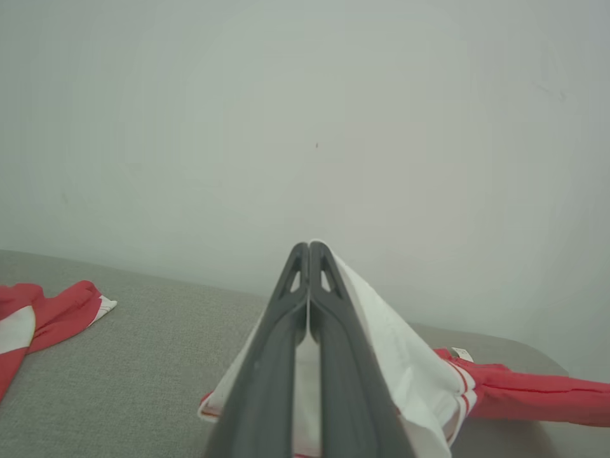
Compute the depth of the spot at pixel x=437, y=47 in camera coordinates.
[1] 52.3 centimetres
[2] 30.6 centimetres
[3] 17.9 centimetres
1
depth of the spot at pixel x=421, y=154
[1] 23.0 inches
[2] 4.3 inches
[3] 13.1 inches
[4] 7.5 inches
1
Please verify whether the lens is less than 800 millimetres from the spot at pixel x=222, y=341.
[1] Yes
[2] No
1
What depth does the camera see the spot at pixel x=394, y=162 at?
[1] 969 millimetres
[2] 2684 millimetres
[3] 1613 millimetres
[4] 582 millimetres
4
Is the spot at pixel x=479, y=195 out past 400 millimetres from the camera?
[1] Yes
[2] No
1
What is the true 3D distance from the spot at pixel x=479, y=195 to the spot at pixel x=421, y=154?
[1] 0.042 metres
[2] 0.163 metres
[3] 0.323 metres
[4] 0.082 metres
2
